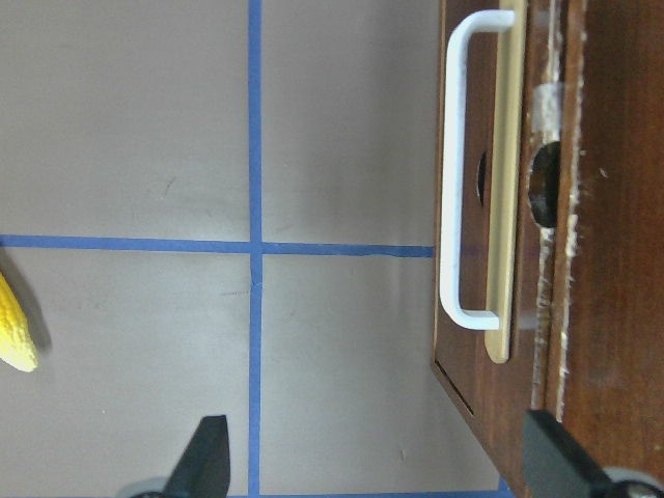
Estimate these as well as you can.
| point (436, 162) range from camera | 0.402m. |
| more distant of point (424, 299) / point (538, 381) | Point (424, 299). |
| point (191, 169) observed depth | 0.397m. |
